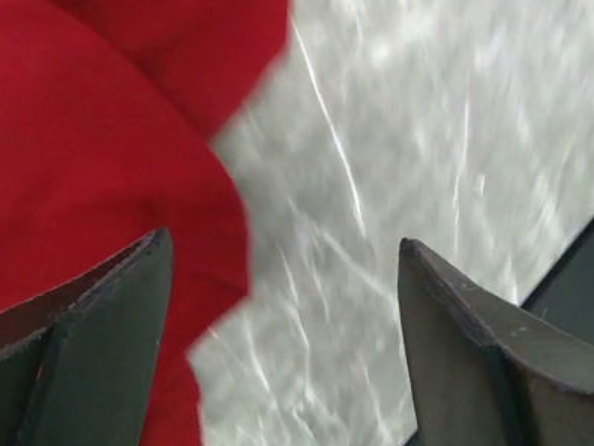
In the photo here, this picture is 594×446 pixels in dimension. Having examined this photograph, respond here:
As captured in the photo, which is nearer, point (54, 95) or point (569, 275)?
point (54, 95)

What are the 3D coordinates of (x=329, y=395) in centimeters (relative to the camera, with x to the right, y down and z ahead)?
(1.8, 9.3, 32.5)

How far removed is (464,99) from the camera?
0.35 meters

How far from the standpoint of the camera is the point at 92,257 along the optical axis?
0.26 m

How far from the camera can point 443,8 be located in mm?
349

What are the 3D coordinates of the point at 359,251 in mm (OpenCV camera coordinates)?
(35, 16, 331)

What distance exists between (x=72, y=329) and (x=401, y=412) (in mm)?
281

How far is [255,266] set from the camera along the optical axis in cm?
31.2

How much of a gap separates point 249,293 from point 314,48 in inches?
5.46

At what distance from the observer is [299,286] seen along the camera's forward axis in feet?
1.05

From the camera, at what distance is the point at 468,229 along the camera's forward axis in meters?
0.35

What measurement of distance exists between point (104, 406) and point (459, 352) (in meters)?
0.06

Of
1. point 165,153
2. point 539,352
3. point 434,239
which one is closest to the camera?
point 539,352

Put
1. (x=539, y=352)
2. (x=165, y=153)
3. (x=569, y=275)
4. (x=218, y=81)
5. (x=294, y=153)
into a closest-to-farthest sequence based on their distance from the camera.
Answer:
(x=539, y=352)
(x=165, y=153)
(x=218, y=81)
(x=294, y=153)
(x=569, y=275)

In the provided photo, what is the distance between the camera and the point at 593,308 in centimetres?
38.0

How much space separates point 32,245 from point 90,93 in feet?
0.22

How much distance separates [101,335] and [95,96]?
0.17 m

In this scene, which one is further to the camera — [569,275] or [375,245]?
[569,275]

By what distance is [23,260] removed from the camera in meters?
0.24

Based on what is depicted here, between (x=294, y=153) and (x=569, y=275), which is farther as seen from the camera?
(x=569, y=275)

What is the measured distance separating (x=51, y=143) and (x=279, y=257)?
128 millimetres

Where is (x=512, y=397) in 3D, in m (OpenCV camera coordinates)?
(0.025, 0.020, 0.068)

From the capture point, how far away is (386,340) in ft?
1.10
